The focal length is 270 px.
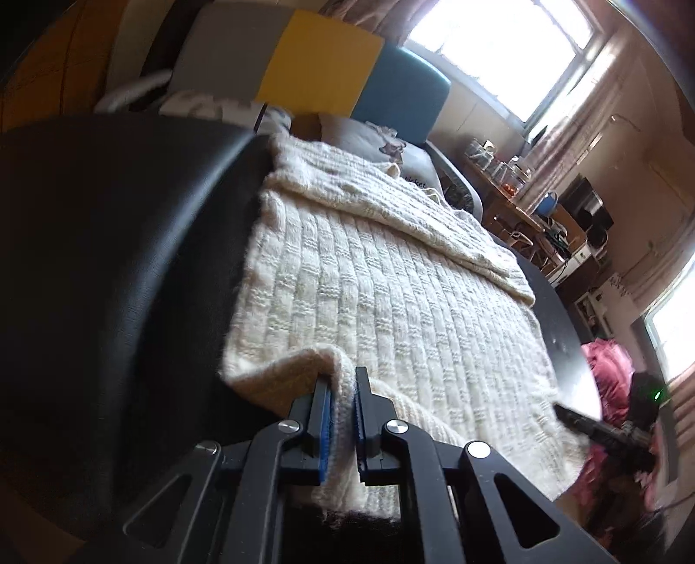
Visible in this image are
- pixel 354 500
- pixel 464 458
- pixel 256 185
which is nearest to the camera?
pixel 464 458

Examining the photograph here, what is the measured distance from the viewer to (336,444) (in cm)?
9.2

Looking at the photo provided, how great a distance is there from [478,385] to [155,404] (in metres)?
0.253

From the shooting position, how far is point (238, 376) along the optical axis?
0.133 metres

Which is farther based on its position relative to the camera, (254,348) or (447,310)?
(447,310)

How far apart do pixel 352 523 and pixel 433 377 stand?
126 mm

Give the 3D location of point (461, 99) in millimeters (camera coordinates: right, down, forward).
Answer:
(685, -1166, 1076)

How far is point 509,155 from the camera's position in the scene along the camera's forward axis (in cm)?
136.1

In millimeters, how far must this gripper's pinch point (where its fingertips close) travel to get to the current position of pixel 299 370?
24

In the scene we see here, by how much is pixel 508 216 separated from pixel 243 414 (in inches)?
65.08

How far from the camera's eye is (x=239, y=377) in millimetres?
132

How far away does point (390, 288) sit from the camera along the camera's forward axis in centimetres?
23.6

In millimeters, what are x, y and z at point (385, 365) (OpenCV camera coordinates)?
(30, 44, 183)

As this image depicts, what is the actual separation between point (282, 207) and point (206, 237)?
2.90 inches

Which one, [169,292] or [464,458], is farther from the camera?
[169,292]

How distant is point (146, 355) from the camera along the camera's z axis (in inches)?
5.11

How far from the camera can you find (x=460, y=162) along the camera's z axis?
1345 millimetres

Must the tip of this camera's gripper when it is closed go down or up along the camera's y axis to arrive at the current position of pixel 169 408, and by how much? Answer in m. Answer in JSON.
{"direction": "down", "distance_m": 0.025}

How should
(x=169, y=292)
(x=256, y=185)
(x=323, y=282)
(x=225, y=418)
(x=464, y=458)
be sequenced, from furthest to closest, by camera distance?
(x=256, y=185) > (x=323, y=282) > (x=169, y=292) > (x=225, y=418) > (x=464, y=458)

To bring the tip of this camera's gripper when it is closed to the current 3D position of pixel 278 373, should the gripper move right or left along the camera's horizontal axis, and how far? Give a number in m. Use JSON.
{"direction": "left", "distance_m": 0.030}

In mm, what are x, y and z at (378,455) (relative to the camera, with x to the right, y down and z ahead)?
(11, 48, 73)

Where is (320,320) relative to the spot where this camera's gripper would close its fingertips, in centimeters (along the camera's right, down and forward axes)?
(-1.4, -2.3, 5.1)

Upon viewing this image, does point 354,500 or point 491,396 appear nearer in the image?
point 354,500

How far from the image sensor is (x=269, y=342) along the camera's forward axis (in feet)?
0.516

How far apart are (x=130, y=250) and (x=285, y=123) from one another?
778 millimetres

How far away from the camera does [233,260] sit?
200 millimetres

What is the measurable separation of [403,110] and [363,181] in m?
0.920
